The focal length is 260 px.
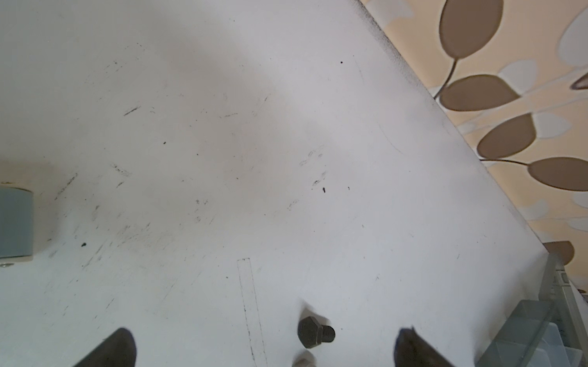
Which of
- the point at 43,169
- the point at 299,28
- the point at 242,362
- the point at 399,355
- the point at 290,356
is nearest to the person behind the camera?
the point at 399,355

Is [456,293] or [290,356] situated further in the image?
[456,293]

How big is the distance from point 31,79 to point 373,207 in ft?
1.10

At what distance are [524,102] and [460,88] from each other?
0.298 feet

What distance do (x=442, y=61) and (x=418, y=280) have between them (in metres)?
0.32

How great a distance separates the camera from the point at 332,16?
362mm

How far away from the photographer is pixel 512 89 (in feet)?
1.46

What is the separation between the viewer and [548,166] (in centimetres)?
51.0

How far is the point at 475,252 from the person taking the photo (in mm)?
450

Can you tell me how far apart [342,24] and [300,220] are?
26.5cm

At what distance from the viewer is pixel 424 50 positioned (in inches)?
17.62

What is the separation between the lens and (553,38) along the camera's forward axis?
382 millimetres

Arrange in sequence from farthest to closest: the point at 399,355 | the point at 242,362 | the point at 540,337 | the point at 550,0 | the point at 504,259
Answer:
the point at 504,259, the point at 540,337, the point at 550,0, the point at 242,362, the point at 399,355

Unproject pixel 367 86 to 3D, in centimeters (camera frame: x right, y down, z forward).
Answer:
(9.7, -12.3, 37.5)

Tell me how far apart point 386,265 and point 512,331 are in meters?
0.26

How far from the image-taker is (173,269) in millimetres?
187

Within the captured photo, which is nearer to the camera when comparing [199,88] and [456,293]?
[199,88]

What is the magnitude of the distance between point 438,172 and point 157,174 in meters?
0.41

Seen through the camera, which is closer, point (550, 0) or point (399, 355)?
point (399, 355)

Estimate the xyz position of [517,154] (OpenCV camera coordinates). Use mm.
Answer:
(395, -47, 515)

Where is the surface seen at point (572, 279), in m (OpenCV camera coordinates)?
(0.630, 0.207, 0.658)

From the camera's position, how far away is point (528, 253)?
57.2 centimetres

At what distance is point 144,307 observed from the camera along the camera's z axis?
171 mm
